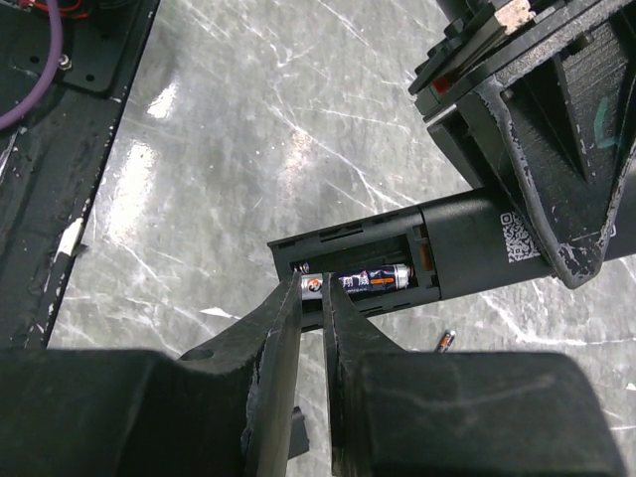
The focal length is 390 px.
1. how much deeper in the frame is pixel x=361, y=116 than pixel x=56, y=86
Estimated 86 mm.
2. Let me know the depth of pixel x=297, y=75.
Roughly 385 mm.
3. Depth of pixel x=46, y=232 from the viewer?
Pixel x=46, y=232 sits about 299 mm away.
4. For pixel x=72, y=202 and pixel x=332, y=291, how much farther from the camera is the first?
Something like 183 mm.
